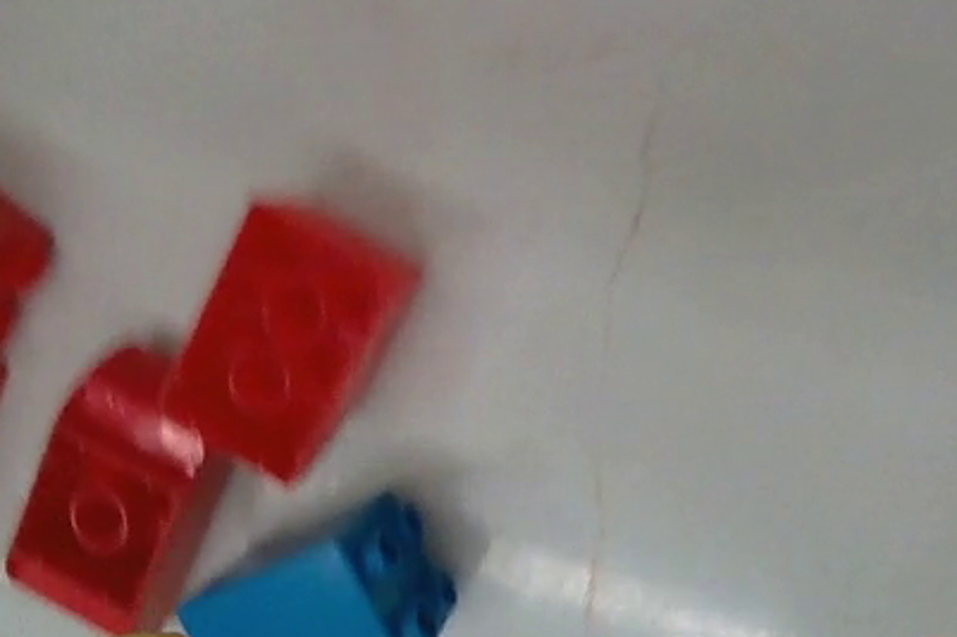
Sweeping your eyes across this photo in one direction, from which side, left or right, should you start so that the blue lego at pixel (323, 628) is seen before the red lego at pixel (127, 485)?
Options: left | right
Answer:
right
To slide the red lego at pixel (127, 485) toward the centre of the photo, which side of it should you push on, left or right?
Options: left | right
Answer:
left
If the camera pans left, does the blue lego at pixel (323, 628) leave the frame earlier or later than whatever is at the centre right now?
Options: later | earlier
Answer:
later
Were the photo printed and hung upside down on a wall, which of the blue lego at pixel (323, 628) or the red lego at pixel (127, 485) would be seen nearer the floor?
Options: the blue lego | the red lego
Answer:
the red lego
